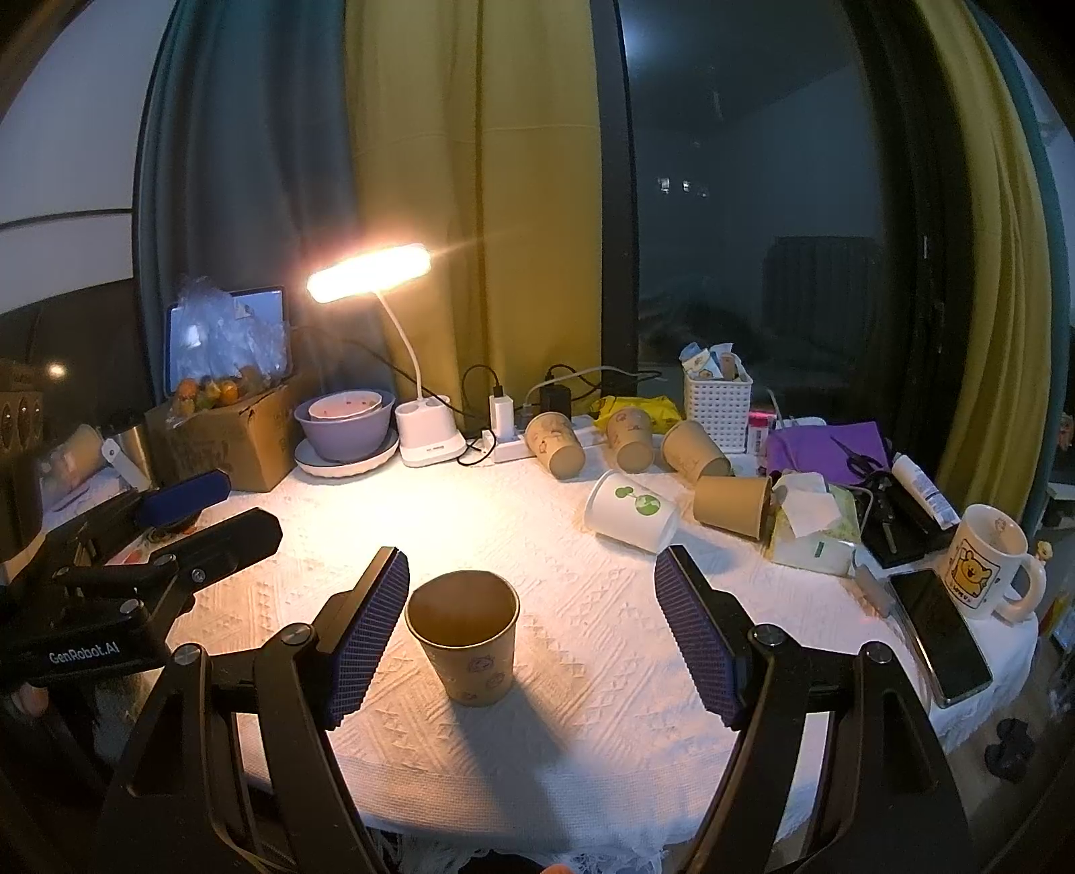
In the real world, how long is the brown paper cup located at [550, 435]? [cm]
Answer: 10.1 cm
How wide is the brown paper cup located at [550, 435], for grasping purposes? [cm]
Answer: 5.9 cm
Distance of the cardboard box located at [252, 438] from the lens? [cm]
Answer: 48.1 cm
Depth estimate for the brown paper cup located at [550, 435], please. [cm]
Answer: 56.3 cm
